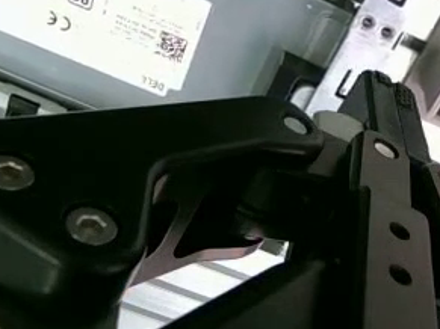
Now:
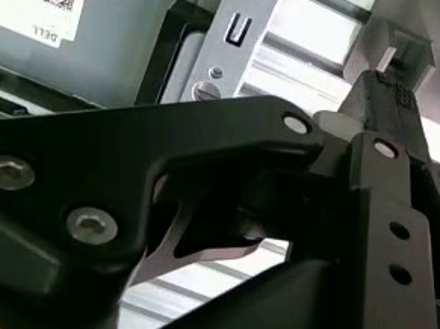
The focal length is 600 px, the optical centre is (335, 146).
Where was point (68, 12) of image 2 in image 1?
[178, 64]
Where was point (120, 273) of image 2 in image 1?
on the gripper
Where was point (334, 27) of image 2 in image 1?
[390, 57]
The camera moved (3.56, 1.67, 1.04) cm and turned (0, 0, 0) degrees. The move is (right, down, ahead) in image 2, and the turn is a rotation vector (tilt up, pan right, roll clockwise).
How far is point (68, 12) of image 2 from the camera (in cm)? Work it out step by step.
Match in image 1: (178, 64)
Lens distortion: small
Without the rotation = (178, 64) rotated by (0, 0, 0) degrees = (178, 64)
Parallax in x = 178 - 68 = 110 px
Pixels from centre = 178 - 335 = -157 px
Depth = (focal length * move right - pixels from centre * move ahead) / parallax = (600 * 3.56 - (-157) * 1.04) / 110 = (2136 - (-163.28)) / 110 = 2299.28 / 110 = 20.9 cm
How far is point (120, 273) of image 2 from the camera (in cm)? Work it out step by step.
Match in image 1: it moves with the camera, so can't triangulate
Depth by eye ≈ 7.2 cm
